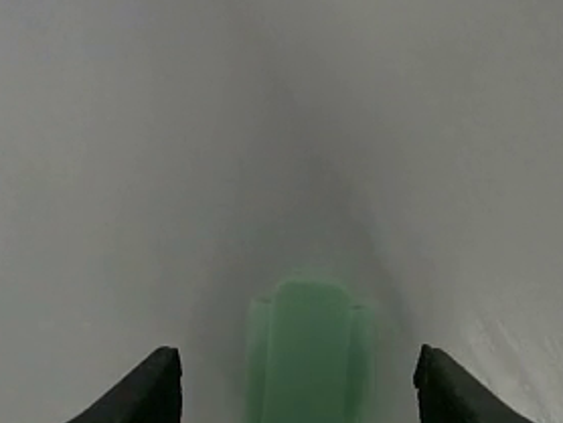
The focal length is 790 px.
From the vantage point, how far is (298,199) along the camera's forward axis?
0.16m

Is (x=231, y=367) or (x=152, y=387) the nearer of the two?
(x=152, y=387)

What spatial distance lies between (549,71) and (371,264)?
0.173 feet

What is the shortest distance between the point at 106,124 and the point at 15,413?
6.3cm

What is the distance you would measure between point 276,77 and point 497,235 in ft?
0.18

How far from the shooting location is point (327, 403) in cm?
14.4

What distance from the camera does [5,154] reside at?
16.5cm

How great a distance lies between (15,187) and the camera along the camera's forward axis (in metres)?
0.17

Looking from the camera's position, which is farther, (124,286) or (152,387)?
(124,286)

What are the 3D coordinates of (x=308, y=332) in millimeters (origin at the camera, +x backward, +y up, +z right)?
(-144, -22, 5)

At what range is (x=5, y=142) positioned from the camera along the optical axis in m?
0.17

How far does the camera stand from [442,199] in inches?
6.31

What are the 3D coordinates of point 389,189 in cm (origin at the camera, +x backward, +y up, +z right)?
(-16.1, 0.4, 2.2)

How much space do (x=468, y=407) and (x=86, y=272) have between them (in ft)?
0.29

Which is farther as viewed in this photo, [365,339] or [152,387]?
[365,339]

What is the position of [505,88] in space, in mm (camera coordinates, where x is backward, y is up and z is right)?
(-160, 25, 45)

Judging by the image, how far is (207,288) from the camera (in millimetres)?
162

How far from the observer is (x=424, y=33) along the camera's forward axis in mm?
161

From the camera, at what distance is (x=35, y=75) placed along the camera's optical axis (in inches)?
6.50

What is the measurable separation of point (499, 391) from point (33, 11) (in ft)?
0.40

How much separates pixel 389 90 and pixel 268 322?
0.174ft
